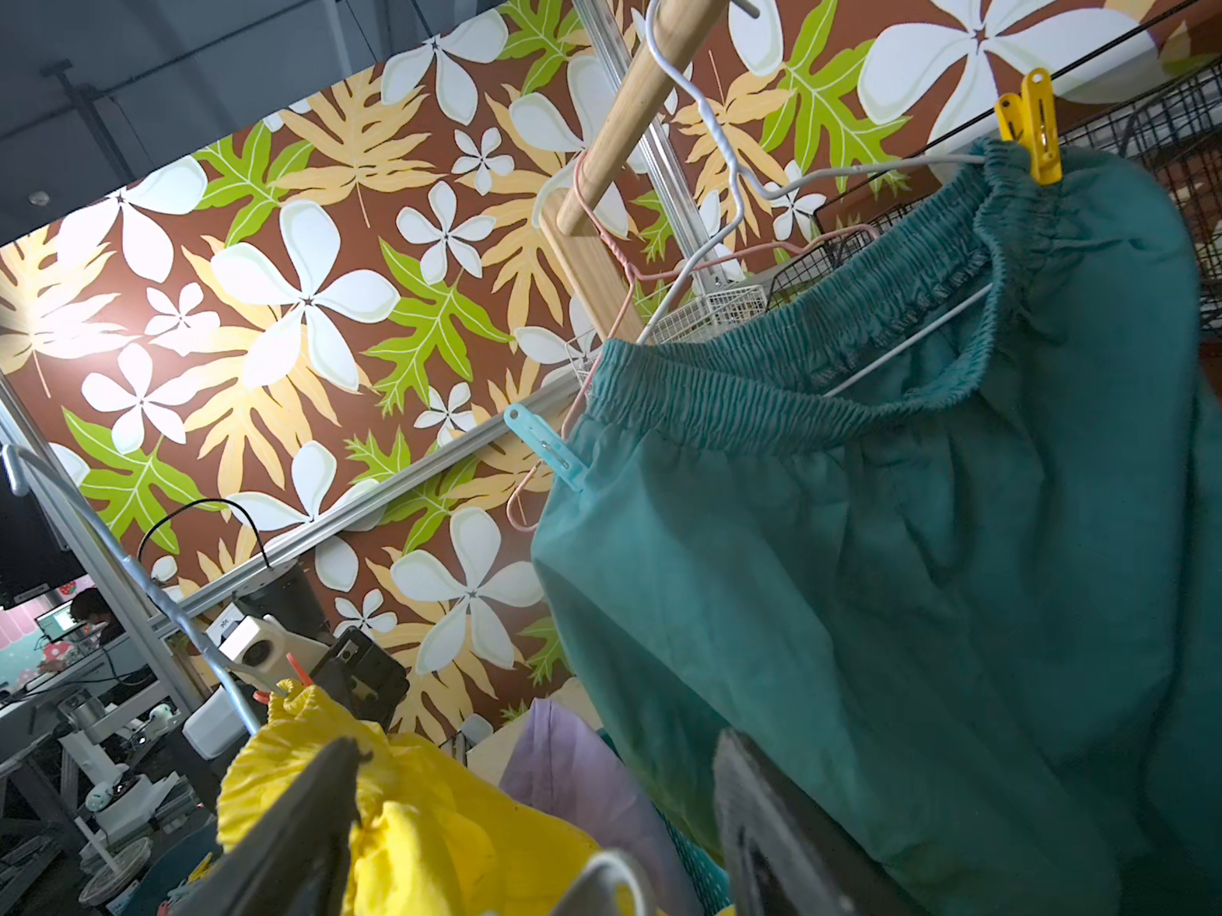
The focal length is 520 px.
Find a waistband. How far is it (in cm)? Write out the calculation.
Pixel: (731, 393)
Opposite edges: (663, 436), (1053, 227)
Apparent size = √((1053 - 663)² + (436 - 227)²) = 442 px
Real size ≈ 23.9 cm
Depth = focal length × real size / apparent size = 520 × 23.9 / 442 = 28.1 cm
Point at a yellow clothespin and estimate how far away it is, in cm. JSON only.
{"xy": [1027, 111], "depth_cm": 28.1}
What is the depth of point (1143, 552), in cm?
28.3
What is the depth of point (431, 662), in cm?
87.6
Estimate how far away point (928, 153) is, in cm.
49.9
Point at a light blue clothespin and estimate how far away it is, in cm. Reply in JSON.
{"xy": [529, 425], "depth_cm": 27.4}
